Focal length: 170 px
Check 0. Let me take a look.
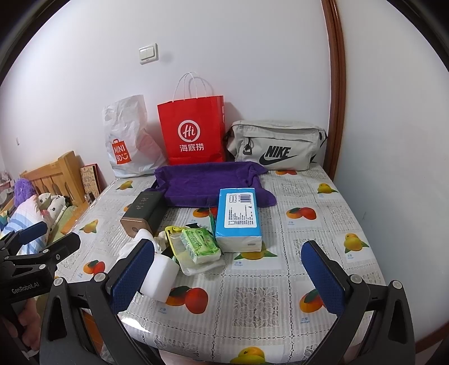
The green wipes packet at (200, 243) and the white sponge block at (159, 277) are 9.6 centimetres apart.
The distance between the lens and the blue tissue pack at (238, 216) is 35.6 centimetres.
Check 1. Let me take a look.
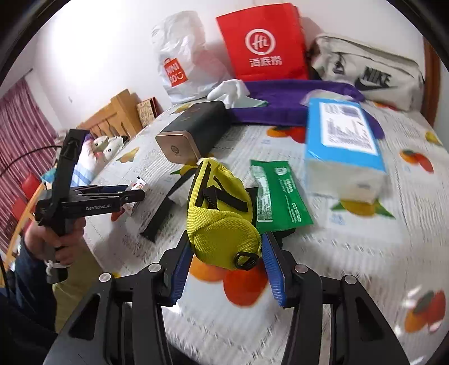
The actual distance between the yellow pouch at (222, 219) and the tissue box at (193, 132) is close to 18.7 centimetres.
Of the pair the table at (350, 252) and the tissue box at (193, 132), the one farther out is the tissue box.
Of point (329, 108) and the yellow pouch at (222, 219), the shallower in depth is the yellow pouch at (222, 219).
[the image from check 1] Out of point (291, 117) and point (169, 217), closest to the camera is point (169, 217).
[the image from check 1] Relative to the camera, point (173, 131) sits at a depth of 25.5 centimetres.
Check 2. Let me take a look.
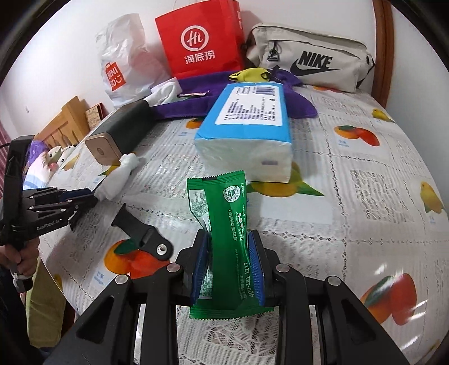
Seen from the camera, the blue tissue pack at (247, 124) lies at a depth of 15.0 centimetres.
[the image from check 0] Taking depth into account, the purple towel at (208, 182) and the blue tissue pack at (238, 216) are 25.4 centimetres apart.
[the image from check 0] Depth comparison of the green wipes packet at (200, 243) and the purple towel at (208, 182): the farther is the purple towel.
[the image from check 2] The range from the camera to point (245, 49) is 39.1 centimetres.
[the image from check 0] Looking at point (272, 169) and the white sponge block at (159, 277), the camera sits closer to the white sponge block at (159, 277).
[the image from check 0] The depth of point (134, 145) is 55.0 centimetres.
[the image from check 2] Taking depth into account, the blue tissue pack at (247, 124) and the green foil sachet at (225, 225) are 9.2 centimetres apart.
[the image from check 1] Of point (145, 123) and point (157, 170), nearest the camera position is point (157, 170).
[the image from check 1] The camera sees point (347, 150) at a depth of 13.9 centimetres.
